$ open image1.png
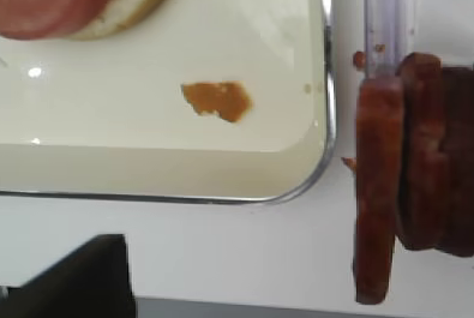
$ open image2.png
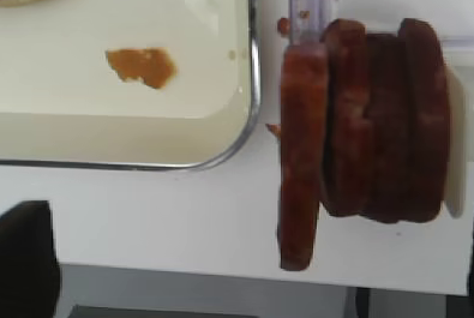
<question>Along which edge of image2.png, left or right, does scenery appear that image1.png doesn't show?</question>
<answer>Right.</answer>
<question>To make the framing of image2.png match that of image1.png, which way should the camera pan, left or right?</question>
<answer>Left.</answer>
